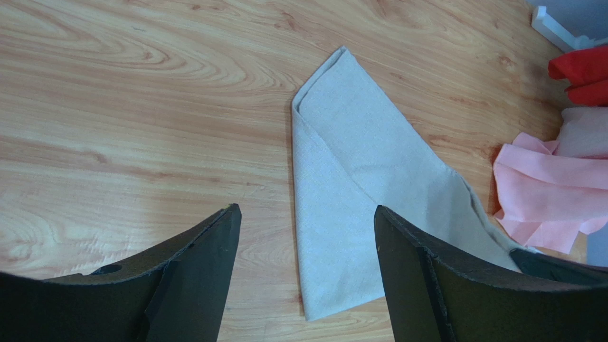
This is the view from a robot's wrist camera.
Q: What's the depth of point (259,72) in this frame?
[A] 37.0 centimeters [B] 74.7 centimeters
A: [A]
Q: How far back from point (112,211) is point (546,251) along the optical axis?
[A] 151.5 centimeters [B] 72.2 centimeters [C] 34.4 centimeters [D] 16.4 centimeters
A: [C]
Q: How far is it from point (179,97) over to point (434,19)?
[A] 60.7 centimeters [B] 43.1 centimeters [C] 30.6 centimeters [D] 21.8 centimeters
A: [B]
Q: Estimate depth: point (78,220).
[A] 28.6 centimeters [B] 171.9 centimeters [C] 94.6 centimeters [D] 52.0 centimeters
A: [A]
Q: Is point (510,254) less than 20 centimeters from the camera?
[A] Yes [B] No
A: [B]
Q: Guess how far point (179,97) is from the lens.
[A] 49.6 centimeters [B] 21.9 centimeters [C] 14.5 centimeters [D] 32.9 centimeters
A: [D]
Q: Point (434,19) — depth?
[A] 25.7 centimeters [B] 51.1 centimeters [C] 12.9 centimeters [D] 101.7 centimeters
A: [B]
